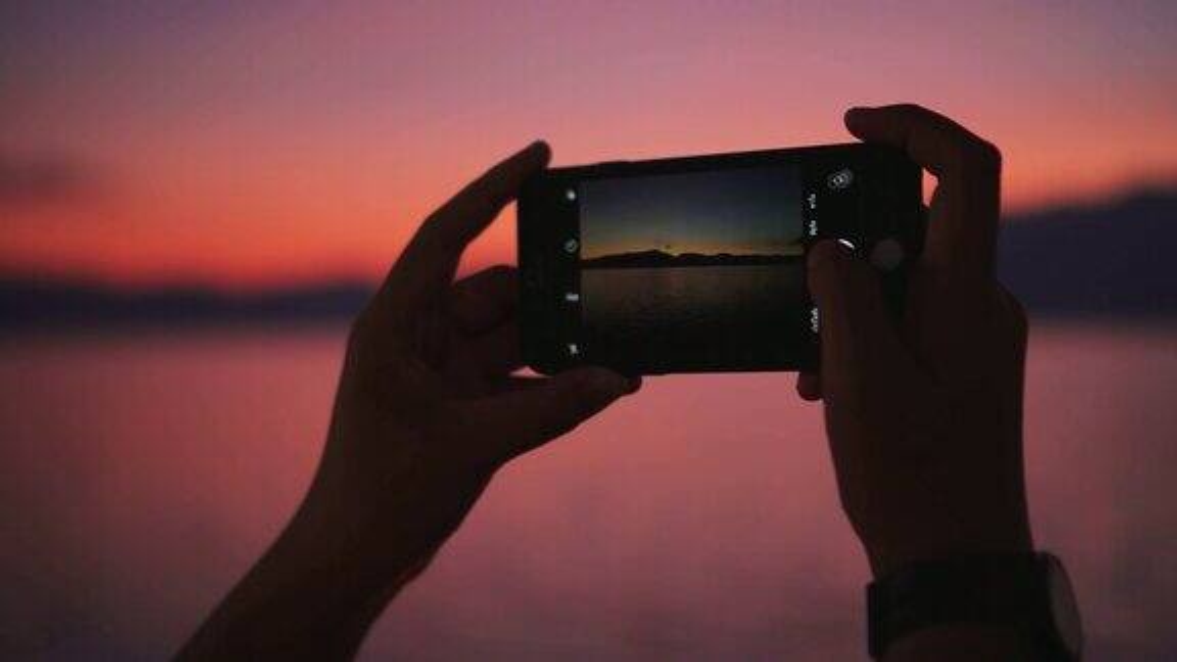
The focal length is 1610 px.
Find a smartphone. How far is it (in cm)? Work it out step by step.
Location: (701, 254)
Edges: (522, 295), (922, 209)
Size in the image = √((922 - 522)² + (295 - 209)²) = 409 px
Physical size ≈ 14.0 cm
Distance = focal length × physical size / size in the image = 1610 × 14.0 / 409 = 55.1 cm
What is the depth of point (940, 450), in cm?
41.0
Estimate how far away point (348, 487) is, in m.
0.48
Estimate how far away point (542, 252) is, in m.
0.56
